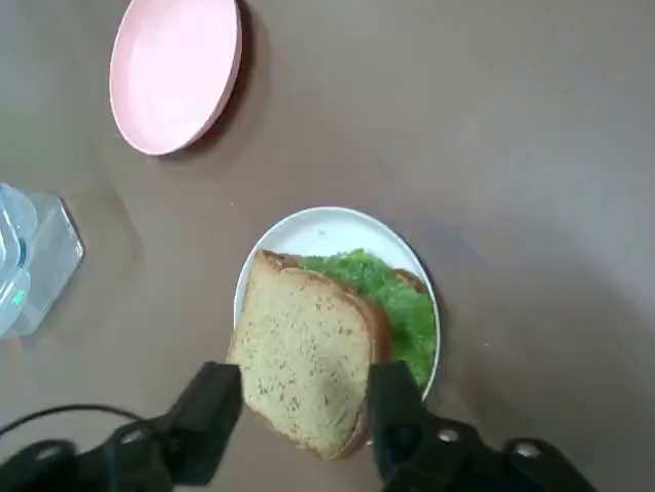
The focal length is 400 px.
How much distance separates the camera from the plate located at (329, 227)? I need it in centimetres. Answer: 32.6 centimetres
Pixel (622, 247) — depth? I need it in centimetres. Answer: 23.0 centimetres
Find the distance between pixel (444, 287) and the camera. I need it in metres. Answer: 0.283 metres
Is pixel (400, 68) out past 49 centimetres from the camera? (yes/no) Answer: no
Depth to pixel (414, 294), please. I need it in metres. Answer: 0.257 metres
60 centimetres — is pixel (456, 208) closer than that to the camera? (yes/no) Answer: yes
